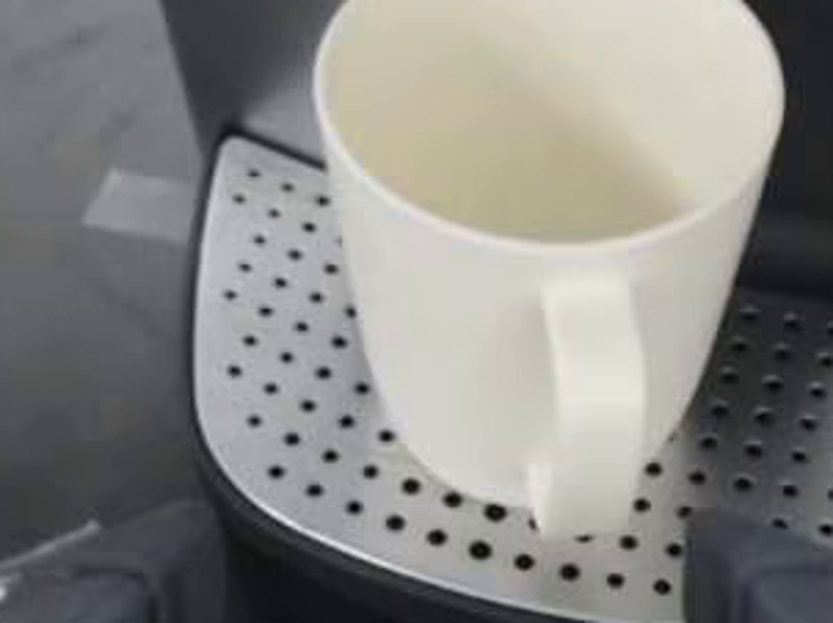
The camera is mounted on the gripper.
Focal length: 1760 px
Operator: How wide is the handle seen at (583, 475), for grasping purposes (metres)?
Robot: ~0.014 m
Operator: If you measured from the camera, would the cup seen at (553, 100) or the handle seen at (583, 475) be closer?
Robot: the handle
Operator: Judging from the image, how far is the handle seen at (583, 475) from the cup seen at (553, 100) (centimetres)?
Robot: ~8.7 cm
